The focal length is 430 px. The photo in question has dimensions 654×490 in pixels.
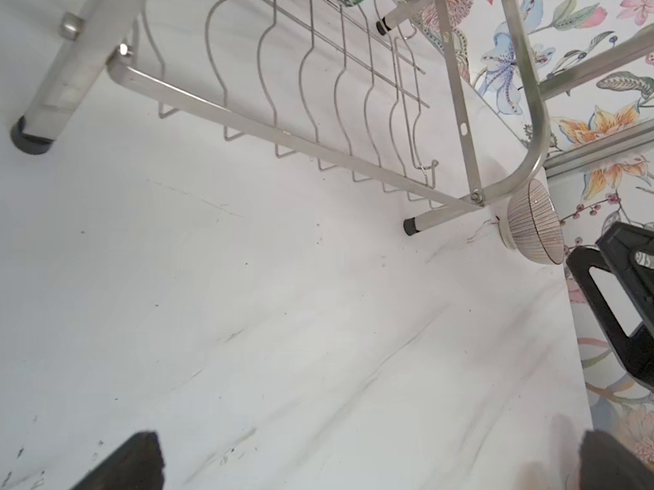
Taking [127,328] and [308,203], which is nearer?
[127,328]

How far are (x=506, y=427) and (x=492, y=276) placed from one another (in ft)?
0.541

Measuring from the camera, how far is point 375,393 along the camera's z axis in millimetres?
343

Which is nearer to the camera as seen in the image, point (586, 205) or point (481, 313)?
point (481, 313)

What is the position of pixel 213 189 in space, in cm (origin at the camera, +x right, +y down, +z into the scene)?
(-7.0, -3.4, 28.3)

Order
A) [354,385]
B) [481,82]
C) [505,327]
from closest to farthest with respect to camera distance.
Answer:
1. [354,385]
2. [505,327]
3. [481,82]

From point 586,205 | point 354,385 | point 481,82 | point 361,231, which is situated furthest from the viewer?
point 586,205

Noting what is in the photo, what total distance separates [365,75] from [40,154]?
308 mm

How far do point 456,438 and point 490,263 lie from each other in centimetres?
22.1

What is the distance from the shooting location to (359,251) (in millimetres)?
369

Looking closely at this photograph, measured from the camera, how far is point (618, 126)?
78.3 cm

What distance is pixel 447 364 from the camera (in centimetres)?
42.2

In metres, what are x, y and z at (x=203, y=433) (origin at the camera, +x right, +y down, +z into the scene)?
(-0.063, 0.093, 0.246)

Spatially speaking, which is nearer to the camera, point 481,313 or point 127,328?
point 127,328

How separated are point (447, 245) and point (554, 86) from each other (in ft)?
0.644

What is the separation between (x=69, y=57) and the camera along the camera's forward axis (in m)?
0.165

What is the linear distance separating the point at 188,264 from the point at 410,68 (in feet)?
1.248

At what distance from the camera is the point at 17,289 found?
0.671ft

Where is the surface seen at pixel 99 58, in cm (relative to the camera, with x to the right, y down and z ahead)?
(-8.2, -6.5, 16.5)

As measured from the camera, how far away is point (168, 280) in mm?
251

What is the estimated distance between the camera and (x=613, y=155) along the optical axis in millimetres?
803

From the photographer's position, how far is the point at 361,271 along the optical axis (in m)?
0.365

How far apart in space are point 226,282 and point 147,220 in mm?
56
